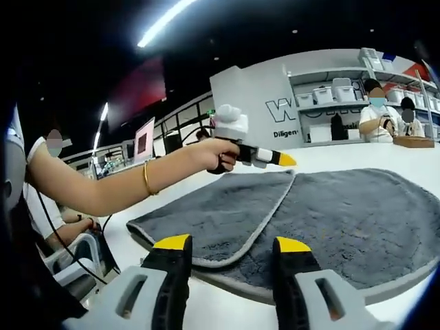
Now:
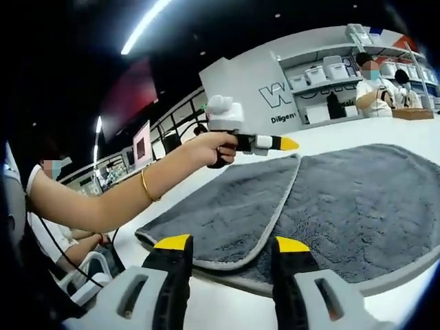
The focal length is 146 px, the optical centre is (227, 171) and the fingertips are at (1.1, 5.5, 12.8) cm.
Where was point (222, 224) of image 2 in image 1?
[212, 226]
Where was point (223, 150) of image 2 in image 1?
[225, 157]
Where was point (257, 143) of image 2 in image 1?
[258, 155]
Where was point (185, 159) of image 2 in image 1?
[188, 161]
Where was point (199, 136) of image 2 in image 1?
[204, 141]
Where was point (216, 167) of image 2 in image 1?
[215, 172]
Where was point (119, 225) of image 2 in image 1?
[114, 211]
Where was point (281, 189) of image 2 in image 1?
[272, 201]
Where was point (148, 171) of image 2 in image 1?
[150, 166]
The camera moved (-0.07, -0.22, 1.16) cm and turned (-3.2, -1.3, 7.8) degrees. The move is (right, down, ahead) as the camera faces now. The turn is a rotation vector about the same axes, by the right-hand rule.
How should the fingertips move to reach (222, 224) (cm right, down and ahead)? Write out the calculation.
Match in image 1: (212, 226)
Lens distortion: small
Corrected for the turn = (212, 226) rotated by (3.2, 1.3, -7.8) degrees = (222, 218)
Disparity in y = 218 - 224 = -6 px, too small to triangulate
Depth by eye ≈ 16.8 cm
Right of the camera ≈ -0.6 cm
Down from the camera ≈ 6.3 cm
Offset = (right, down, depth) - fingertips = (-0.6, 6.3, 16.8) - (1.1, 5.5, 12.8) = (-1.7, 0.8, 4.0) cm
Between the fingers? no
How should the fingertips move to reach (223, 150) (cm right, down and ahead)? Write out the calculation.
Match in image 1: (225, 157)
Lens distortion: small
Corrected for the turn = (225, 157) rotated by (3.2, 1.3, -7.8) degrees = (226, 149)
Disparity in x = 226 - 223 = 3 px, too small to triangulate
Depth by eye ≈ 28.7 cm
Right of the camera ≈ -0.8 cm
Down from the camera ≈ -4.3 cm
Offset = (right, down, depth) - fingertips = (-0.8, -4.3, 28.7) - (1.1, 5.5, 12.8) = (-1.9, -9.8, 15.9) cm
Between the fingers? no
